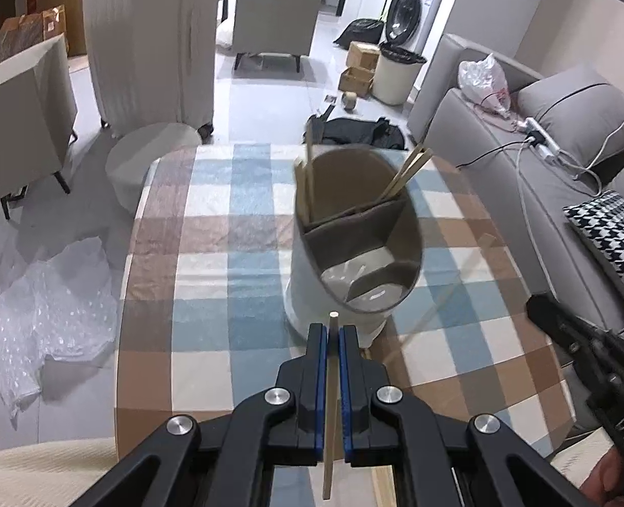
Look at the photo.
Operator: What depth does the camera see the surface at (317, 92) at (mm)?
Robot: Estimated at 1425 mm.
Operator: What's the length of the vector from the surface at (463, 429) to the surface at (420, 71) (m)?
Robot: roughly 1.736 m
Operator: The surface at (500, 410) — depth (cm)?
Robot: The surface at (500, 410) sits about 30.2 cm away.
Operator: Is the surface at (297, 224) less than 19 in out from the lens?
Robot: Yes
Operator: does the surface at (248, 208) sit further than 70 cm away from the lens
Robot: No
